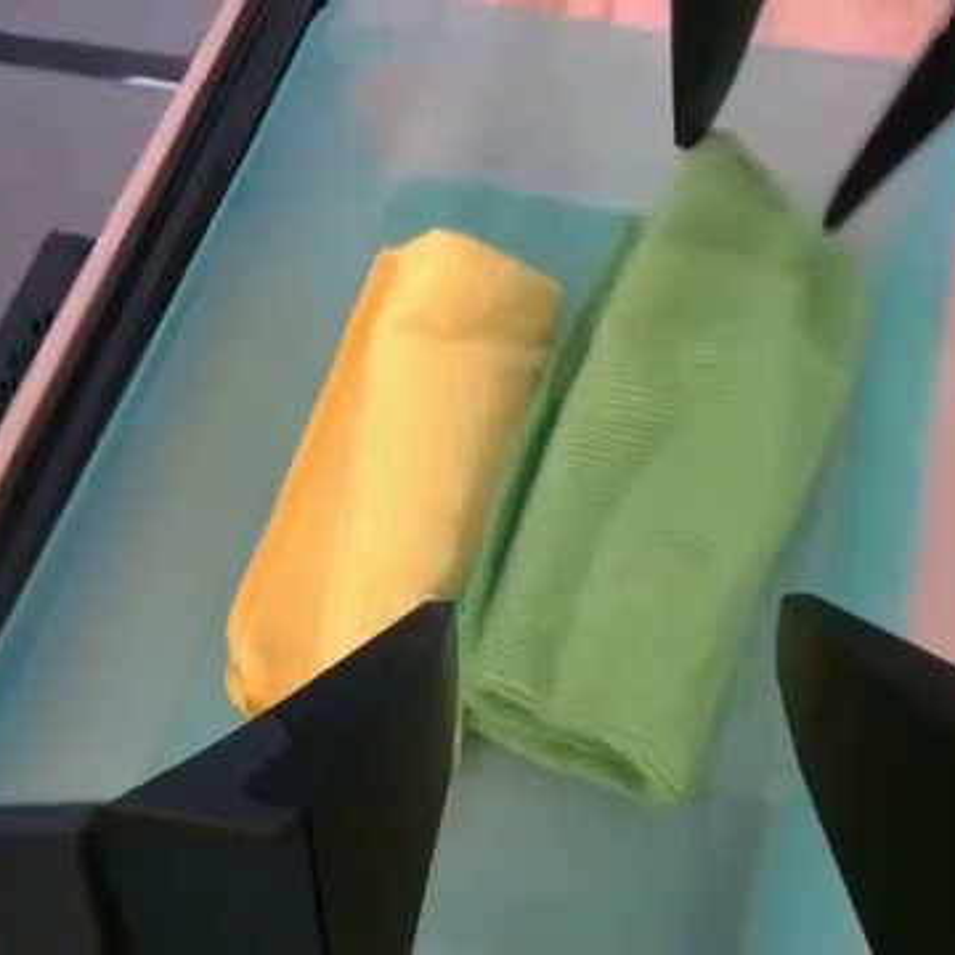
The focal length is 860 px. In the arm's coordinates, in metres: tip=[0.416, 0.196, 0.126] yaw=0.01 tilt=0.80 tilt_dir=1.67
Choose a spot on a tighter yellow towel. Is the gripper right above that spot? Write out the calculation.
Tighter yellow towel: pixel (380, 465)
Spot straight below the gripper: (617, 743)
Offset right in the image ≈ -0.056 m
Offset up in the image ≈ 0.068 m
Image right, in the arm's axes = (cos(yaw), sin(yaw)) = (cos(0.01), sin(0.01)) = (1.000, 0.010)
Image up, in the arm's axes = (-sin(yaw), cos(yaw)) = (-0.010, 1.000)
Move = offset right · image right + offset up · image up = -0.056 · (1.000, 0.010) + 0.068 · (-0.010, 1.000) = (-0.057, 0.067) m
Goal = tip + move = (0.416, 0.196) + (-0.057, 0.067) = (0.359, 0.263) m
Length of the move = √((-0.057)² + 0.067²) = 0.088 m
Lined up (within 0.02 m)? 0.088 ≥ 0.02, so no
